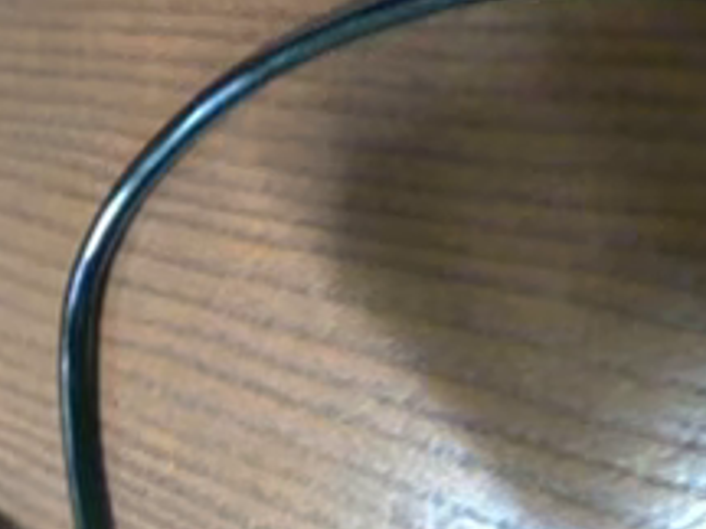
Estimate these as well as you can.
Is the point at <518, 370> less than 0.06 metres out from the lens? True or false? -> false
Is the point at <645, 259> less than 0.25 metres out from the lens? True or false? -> true
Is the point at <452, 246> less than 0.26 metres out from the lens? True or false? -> true
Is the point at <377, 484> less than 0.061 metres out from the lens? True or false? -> false
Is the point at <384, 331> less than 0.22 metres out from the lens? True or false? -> true
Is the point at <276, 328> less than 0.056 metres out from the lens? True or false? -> false
